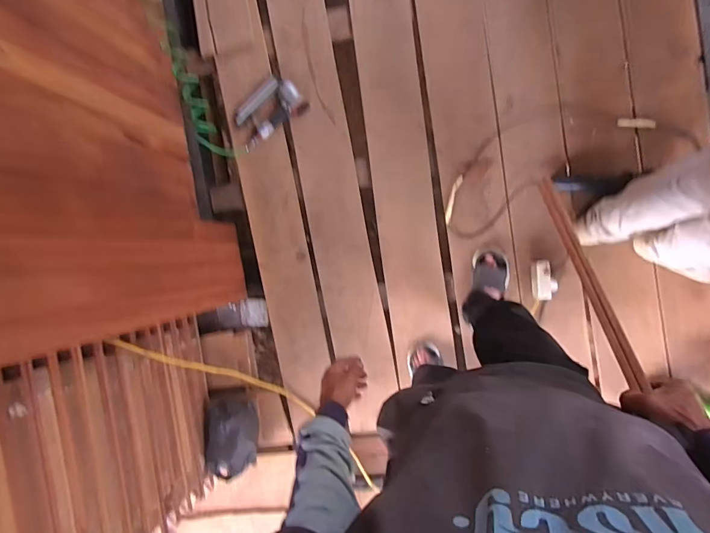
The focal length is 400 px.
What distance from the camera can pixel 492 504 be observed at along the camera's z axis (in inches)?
9.31

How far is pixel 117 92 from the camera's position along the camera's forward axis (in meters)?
1.05

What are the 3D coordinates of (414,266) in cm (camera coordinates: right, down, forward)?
(19.0, -0.1, 128.7)

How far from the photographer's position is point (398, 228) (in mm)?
1275

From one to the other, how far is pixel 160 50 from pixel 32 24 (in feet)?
1.30

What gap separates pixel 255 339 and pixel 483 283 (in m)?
1.32

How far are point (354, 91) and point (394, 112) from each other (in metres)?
0.15

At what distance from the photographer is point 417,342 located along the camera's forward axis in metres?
1.29

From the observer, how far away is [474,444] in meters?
0.31

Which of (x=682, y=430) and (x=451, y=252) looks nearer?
(x=682, y=430)

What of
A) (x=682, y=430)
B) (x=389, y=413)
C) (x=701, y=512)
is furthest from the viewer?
(x=389, y=413)

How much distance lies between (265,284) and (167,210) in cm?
44.3

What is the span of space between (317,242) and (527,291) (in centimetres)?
67.5

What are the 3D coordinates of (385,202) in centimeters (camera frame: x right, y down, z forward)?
(9.7, -20.5, 128.6)

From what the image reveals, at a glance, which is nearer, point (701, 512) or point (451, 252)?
point (701, 512)

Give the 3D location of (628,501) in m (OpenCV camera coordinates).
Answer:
(0.149, 0.128, 0.219)

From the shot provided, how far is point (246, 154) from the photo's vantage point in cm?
133.5

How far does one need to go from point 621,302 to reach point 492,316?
59.3 centimetres

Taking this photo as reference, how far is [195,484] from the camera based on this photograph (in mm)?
1235

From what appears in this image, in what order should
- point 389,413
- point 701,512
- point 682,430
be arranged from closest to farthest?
point 701,512 < point 682,430 < point 389,413

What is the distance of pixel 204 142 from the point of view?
1417 millimetres

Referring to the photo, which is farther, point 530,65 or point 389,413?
point 530,65

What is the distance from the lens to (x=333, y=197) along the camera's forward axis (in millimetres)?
1308
